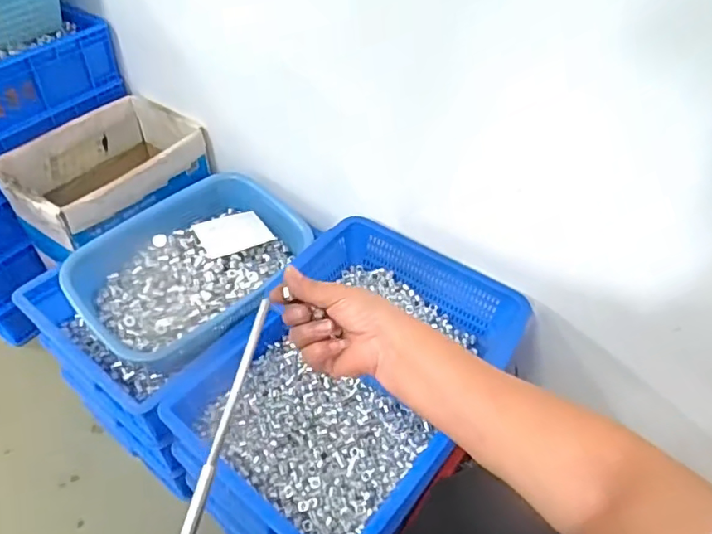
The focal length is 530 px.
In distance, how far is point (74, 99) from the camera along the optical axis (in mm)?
952

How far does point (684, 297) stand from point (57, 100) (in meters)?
1.04

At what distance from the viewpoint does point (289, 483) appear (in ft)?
2.17

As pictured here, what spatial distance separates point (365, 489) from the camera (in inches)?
25.98

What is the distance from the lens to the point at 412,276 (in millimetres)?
820

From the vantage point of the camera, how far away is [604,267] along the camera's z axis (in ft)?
2.43

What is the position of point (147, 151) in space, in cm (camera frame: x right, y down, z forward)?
(-42.9, -23.8, 108.8)

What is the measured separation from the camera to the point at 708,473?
0.74 metres

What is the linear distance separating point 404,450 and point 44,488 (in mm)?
630

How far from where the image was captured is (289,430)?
71.7 cm

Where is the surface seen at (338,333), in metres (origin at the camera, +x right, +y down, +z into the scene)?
(-0.016, 0.061, 0.482)

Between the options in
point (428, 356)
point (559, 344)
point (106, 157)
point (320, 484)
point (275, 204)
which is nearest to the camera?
point (428, 356)

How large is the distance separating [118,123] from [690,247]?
0.98 meters

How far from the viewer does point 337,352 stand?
47.0cm

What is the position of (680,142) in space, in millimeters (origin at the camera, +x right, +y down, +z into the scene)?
(400, -154, 652)

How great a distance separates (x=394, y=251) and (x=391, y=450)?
11.51 inches

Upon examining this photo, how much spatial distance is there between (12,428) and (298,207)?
2.146 ft

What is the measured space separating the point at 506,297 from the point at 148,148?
783mm

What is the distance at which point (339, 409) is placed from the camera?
28.63 inches

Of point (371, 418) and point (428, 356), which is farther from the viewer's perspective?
point (371, 418)

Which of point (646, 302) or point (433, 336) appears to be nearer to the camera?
point (433, 336)

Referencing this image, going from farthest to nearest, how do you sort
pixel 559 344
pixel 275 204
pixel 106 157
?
pixel 106 157 → pixel 275 204 → pixel 559 344

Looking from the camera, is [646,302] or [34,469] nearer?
[646,302]
